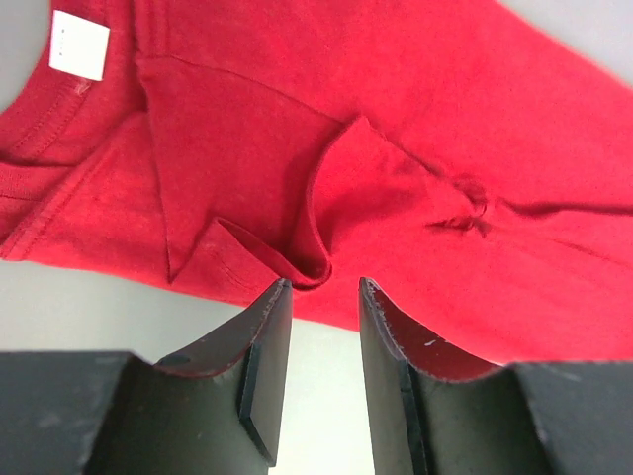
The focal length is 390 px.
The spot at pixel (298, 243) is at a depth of 23.5 cm.
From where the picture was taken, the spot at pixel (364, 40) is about 21.6 cm away.
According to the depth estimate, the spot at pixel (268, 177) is 22.8 cm from the camera.
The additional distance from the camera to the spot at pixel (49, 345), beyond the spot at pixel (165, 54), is 3.9 cm.
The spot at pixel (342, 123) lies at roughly 22.9 cm from the camera.
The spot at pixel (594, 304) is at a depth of 33.0 cm.
